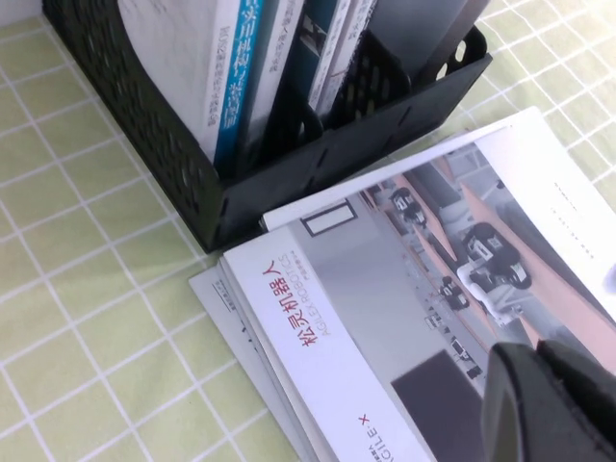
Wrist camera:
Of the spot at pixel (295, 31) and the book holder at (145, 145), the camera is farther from the book holder at (145, 145).
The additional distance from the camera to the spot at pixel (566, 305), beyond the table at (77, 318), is 7.8 centimetres.
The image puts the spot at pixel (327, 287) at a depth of 43.5 centimetres.
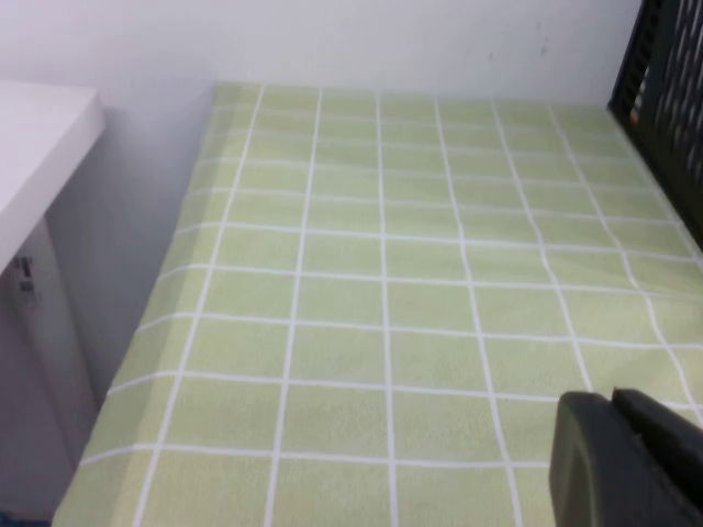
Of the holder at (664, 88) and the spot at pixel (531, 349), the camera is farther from the holder at (664, 88).
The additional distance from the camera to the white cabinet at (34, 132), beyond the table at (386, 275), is 11.9 centimetres.
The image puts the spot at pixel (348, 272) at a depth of 38.5 centimetres.
